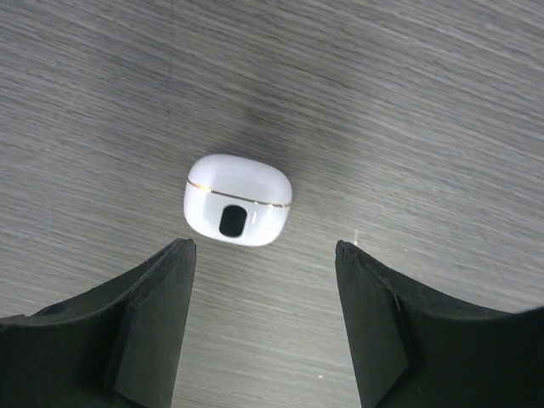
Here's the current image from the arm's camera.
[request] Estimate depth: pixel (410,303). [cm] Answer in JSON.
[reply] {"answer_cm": 7.8}
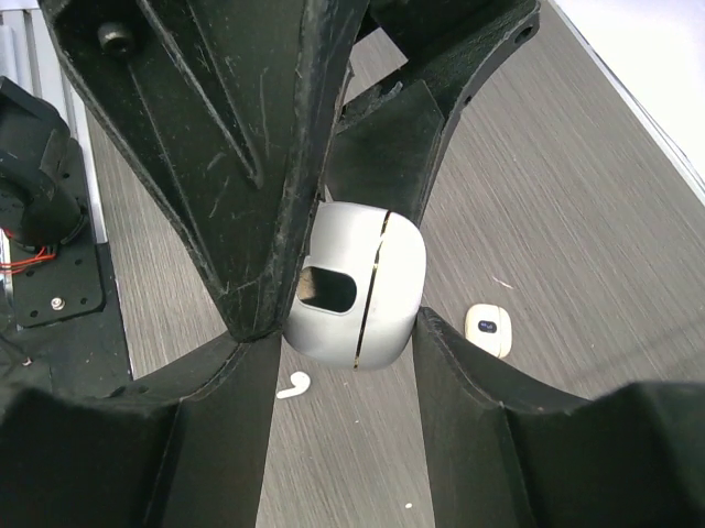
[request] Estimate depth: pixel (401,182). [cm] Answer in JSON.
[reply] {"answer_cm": 16.9}
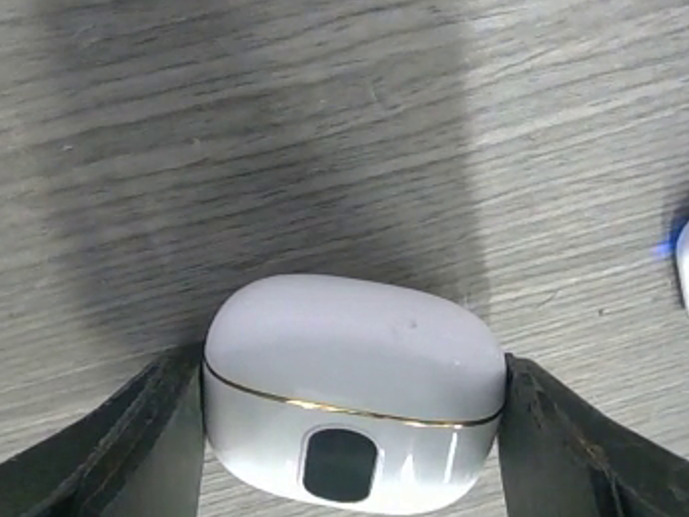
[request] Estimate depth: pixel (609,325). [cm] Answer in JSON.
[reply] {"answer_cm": 16.8}
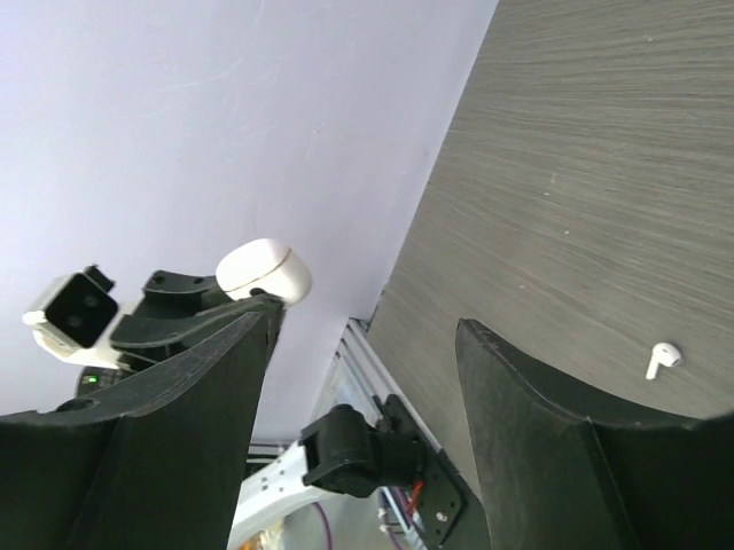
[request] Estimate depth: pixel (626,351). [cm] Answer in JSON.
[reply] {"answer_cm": 36.3}
